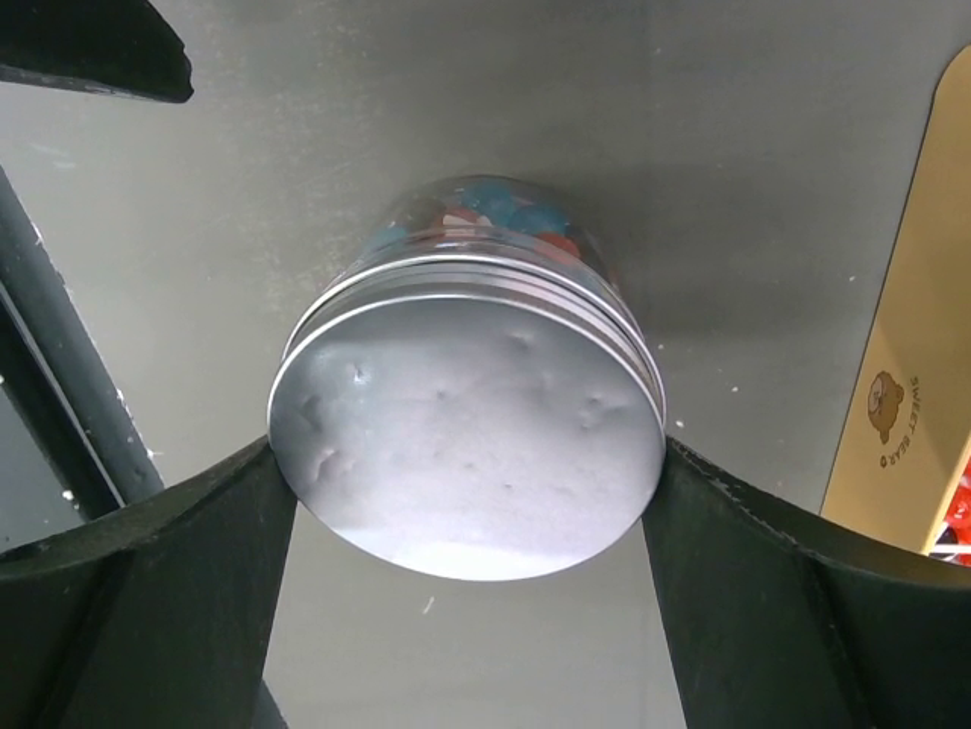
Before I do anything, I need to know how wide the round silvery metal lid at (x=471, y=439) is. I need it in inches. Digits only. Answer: 3.1
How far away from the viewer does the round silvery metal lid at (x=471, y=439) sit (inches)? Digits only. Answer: 4.6
